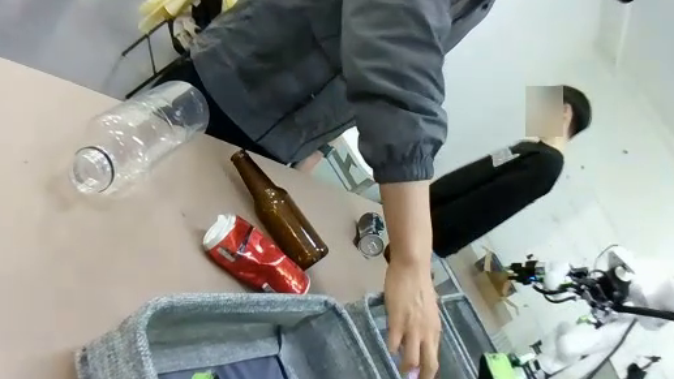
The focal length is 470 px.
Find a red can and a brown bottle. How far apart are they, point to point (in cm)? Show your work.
Red can: at (236, 245), depth ≈ 49.8 cm
Brown bottle: at (293, 233), depth ≈ 62.2 cm
Difference across the image ≈ 6.4 cm
Depth difference = 62.2 - 49.8 = 12.4 cm
Straight-line distance = √(difference across the image² + depth difference²) = √(6.4² + 12.4²) = 14.0 cm
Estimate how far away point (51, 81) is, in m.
0.445
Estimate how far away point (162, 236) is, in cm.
46.6
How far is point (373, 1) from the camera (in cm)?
48.3
